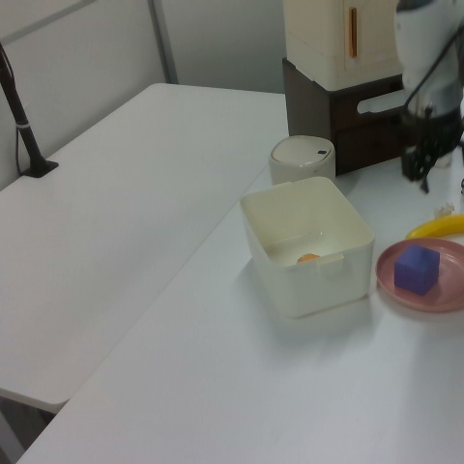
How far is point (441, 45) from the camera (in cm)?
82.4
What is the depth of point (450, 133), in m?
0.937
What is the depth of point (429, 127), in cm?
93.0
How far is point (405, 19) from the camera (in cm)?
80.8
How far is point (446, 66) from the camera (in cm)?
85.2
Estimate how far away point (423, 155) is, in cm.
100.8
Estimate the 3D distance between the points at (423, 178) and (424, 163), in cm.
2.6
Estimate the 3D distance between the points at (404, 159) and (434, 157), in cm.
4.9
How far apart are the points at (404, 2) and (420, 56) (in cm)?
7.6
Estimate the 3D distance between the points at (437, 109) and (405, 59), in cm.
9.4
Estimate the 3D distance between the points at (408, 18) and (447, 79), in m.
0.113
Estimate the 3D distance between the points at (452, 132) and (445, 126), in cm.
2.2
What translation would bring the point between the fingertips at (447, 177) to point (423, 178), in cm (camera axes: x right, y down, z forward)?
-4.9, 0.5, -4.1
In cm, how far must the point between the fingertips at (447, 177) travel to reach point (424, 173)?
6.8
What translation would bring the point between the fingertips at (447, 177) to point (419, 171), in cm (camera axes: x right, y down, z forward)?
-5.8, -0.6, -4.3
